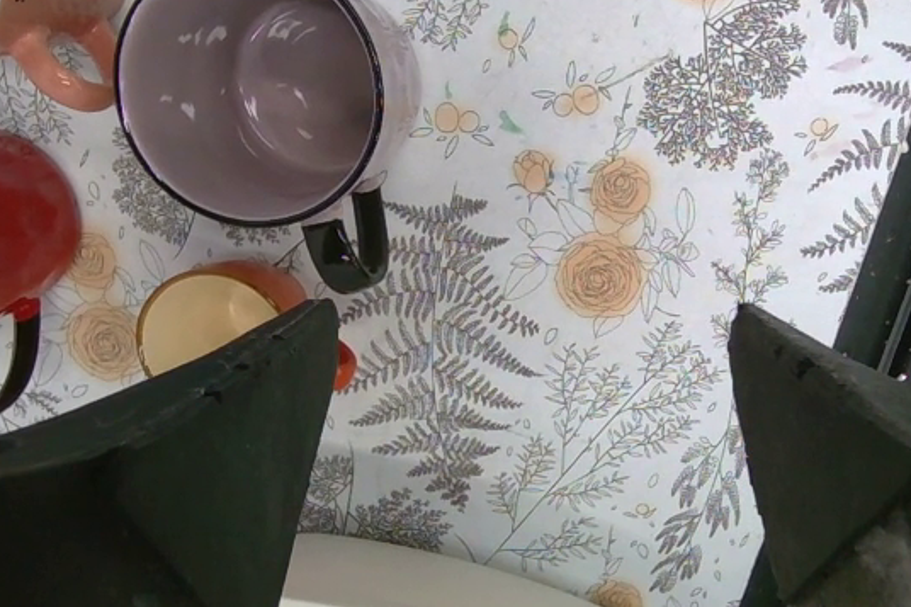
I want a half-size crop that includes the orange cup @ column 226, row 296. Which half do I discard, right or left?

right

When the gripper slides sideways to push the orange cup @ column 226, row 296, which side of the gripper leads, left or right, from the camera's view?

left

